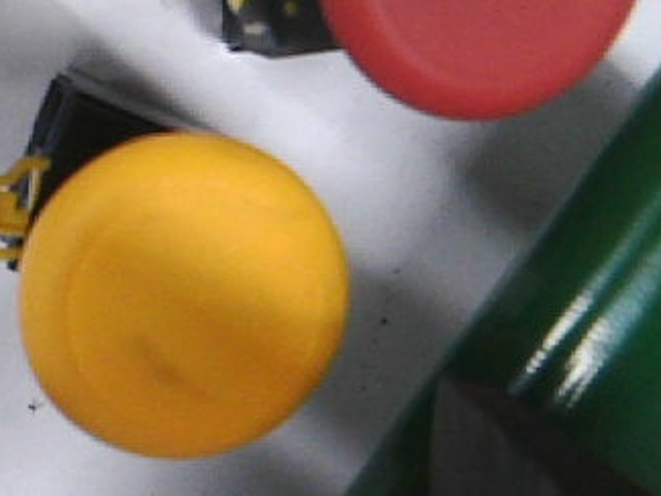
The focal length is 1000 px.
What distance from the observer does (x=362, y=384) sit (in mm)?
206

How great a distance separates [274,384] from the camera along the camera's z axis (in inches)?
4.61

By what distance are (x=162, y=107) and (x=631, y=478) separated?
0.097m

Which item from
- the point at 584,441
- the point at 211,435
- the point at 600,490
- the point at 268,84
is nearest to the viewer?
the point at 600,490

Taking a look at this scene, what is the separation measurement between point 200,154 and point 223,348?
0.073 feet

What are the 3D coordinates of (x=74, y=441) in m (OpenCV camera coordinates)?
(-0.049, 0.038, 0.191)

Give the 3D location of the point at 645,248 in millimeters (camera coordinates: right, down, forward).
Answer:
(40, 0, 137)

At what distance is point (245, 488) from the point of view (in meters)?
0.205

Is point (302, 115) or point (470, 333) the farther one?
point (302, 115)

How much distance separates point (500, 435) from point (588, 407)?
0.118 ft

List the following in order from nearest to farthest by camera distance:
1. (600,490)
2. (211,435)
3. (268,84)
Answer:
(600,490) → (211,435) → (268,84)

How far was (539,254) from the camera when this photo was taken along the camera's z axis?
0.143 m

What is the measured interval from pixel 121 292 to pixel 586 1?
0.061m

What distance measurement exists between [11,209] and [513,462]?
0.079 m

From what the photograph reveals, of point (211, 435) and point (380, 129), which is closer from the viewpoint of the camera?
point (211, 435)

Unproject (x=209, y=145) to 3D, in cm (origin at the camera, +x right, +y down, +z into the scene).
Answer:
(-1.3, -1.1, 11.1)

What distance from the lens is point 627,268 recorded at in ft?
0.449

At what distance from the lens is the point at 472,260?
20.6 centimetres

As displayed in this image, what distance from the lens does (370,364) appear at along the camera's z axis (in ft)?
0.674

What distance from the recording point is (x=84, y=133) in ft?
0.471

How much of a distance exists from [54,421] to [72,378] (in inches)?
3.33

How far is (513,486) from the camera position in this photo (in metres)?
0.099

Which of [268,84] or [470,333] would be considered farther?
[268,84]
